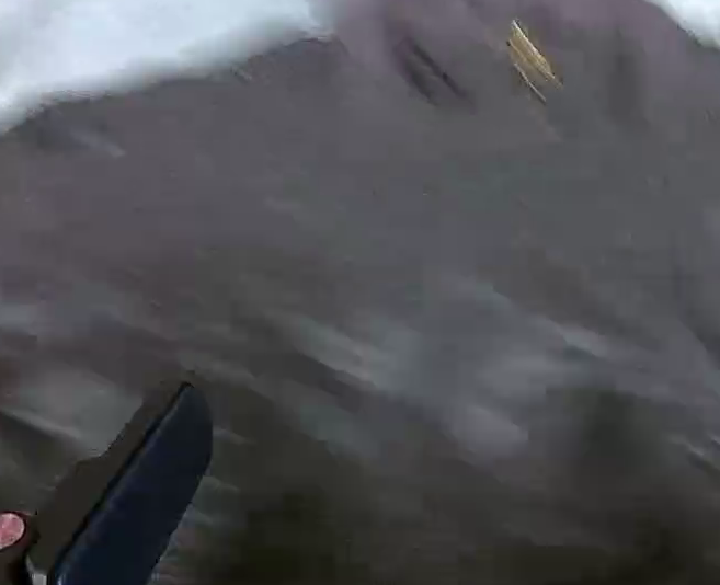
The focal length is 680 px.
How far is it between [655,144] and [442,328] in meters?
0.104

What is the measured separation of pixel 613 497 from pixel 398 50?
18.2 cm

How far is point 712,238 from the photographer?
0.606ft

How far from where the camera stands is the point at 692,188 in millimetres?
196

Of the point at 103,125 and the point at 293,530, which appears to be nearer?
the point at 293,530

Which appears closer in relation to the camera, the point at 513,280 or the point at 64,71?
the point at 513,280

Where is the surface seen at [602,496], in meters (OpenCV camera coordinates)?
(0.054, 0.049, 0.145)

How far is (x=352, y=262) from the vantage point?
7.53 inches

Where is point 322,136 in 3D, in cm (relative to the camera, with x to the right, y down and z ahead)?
(-1.3, -5.2, 22.2)

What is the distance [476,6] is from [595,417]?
0.633 ft

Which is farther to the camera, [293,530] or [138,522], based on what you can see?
[293,530]

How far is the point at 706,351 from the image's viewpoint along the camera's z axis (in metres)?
0.163

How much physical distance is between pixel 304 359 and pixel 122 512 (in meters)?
0.093

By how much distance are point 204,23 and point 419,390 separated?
0.726ft

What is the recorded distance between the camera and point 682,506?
0.139 meters

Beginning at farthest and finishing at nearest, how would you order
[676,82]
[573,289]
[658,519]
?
[676,82] > [573,289] > [658,519]

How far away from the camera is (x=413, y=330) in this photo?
177 mm

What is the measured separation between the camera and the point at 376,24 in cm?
26.2

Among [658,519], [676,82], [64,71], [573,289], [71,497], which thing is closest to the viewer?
[71,497]

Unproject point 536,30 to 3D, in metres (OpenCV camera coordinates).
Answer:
(0.071, -0.108, 0.256)

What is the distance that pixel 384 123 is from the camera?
225 mm

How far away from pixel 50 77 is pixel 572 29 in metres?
0.239

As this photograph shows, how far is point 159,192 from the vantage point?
0.212m
